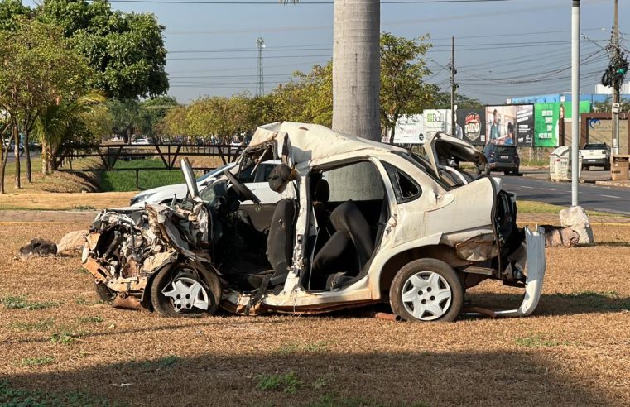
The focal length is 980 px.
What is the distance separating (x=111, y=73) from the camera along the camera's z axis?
165ft

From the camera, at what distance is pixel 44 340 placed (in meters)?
8.18

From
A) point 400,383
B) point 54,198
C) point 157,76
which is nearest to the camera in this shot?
point 400,383

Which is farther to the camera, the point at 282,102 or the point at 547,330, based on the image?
the point at 282,102

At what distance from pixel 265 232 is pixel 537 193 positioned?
89.0ft

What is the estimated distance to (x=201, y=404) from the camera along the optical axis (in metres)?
6.06

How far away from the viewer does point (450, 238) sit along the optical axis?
29.1 ft

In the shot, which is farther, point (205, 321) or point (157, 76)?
point (157, 76)

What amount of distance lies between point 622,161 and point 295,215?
3818 centimetres

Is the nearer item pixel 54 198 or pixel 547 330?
pixel 547 330

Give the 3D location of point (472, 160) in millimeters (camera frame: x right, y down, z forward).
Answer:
(1586, -430, 9922)

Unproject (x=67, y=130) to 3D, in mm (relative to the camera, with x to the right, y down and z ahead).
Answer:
(-9943, -2943, 39531)

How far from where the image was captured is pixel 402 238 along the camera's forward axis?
8930mm

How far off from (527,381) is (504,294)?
476cm

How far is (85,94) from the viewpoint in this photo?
3738 centimetres

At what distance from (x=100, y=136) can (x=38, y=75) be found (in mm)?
27690

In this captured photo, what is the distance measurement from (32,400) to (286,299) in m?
3.40

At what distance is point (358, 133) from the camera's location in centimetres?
1534

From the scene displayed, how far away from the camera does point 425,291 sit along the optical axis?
8.97 metres

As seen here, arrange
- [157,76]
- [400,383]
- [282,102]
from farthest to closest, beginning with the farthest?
[282,102] > [157,76] > [400,383]

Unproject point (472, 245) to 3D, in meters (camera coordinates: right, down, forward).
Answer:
(1.42, 0.38, 8.87)

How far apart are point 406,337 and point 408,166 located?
5.46ft

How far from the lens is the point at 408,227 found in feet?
29.3
